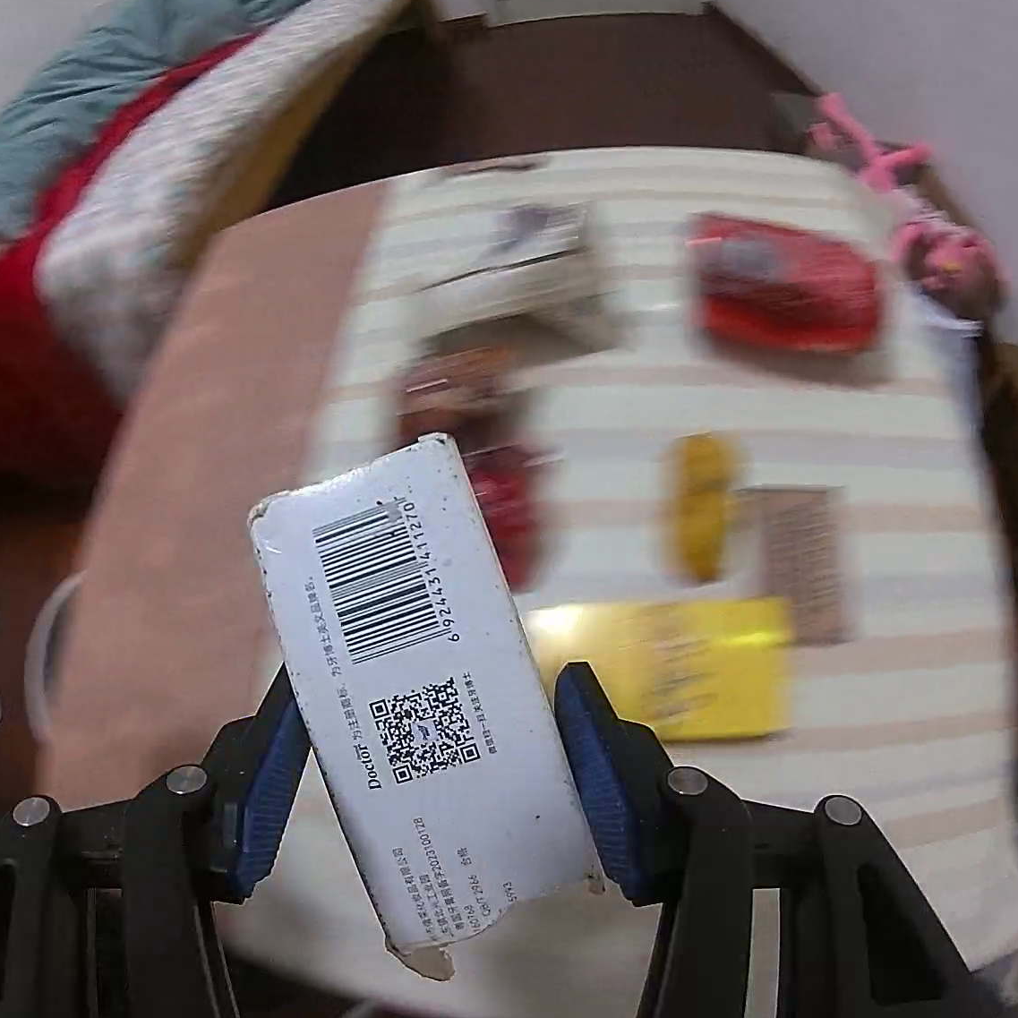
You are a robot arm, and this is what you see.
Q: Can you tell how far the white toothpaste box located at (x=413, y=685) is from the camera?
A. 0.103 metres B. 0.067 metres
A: A. 0.103 metres
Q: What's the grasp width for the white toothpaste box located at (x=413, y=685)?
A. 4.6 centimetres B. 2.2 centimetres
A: A. 4.6 centimetres
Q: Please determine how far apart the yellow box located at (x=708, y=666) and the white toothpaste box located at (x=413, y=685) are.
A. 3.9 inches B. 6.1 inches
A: B. 6.1 inches
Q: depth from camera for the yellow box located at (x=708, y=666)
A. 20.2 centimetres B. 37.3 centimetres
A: A. 20.2 centimetres
